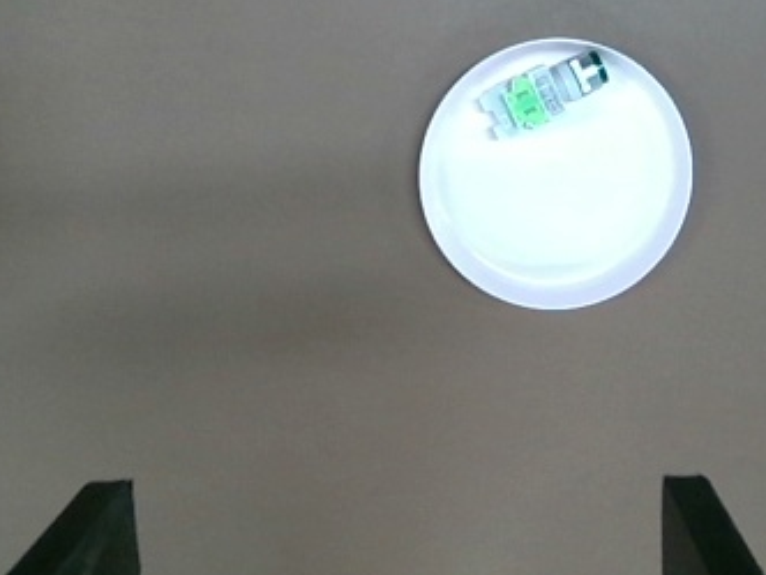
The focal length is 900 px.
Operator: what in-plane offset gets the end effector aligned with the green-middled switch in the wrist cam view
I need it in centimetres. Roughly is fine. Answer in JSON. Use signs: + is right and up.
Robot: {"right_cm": 7, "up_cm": 6}
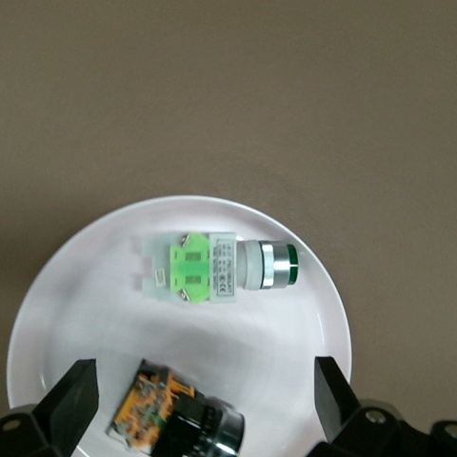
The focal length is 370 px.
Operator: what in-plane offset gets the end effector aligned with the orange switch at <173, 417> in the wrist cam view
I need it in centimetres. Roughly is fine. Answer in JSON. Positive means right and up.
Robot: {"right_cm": -2, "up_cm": -4}
